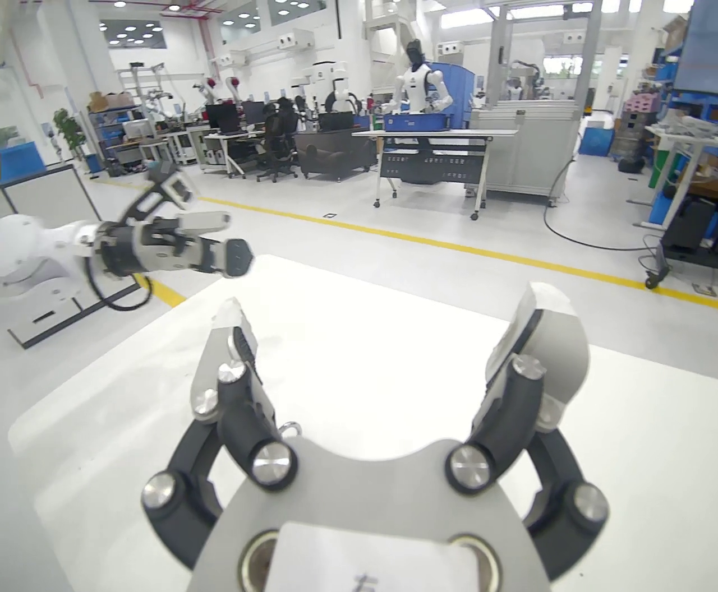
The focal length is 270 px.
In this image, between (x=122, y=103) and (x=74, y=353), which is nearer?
(x=74, y=353)

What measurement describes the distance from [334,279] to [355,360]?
24.1cm

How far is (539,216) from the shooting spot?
252.5 centimetres

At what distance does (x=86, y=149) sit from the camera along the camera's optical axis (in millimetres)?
4590

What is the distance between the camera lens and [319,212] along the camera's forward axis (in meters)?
3.142

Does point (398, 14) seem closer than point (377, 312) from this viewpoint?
No

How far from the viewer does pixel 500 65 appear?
2.411 meters

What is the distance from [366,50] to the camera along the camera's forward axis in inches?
217.81

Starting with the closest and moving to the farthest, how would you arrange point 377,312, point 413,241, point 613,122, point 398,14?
point 377,312, point 413,241, point 613,122, point 398,14

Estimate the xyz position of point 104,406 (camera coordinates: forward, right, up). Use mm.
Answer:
(398, -421, -202)

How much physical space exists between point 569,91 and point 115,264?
139.41 inches

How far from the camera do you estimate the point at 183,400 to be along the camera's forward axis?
0.400 metres

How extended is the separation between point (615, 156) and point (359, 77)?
5.085 meters

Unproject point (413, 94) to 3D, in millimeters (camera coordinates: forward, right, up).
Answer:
(3224, 640, 2327)

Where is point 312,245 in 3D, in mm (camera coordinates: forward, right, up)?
(2391, -438, 334)

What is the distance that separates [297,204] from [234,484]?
11.404 ft

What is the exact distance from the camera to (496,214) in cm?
264.6

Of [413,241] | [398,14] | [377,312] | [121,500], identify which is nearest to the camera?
[121,500]

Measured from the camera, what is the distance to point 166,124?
16.438 ft

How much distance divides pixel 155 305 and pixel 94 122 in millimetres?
5342

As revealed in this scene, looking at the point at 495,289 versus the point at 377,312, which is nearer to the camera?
the point at 377,312

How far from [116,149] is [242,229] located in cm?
417.1

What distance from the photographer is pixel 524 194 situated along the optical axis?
3079 millimetres
